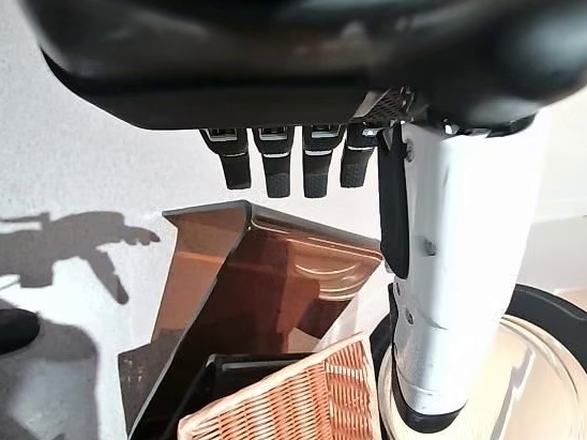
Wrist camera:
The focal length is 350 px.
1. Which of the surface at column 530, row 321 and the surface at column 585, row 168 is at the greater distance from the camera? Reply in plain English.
Checking the surface at column 530, row 321 against the surface at column 585, row 168, the farther from the camera turns out to be the surface at column 585, row 168.
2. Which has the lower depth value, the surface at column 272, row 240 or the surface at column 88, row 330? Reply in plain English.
In the depth comparison of the surface at column 272, row 240 and the surface at column 88, row 330, the closer one is the surface at column 272, row 240.
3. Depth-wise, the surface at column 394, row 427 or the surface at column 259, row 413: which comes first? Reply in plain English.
Weighing the surface at column 394, row 427 against the surface at column 259, row 413 for camera distance, the nearer is the surface at column 259, row 413.
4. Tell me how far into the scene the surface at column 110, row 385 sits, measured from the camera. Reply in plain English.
The distance from the camera to the surface at column 110, row 385 comes out to 0.56m.
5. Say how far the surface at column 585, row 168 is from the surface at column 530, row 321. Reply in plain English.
A straight line from the surface at column 585, row 168 to the surface at column 530, row 321 would be 1.40m long.
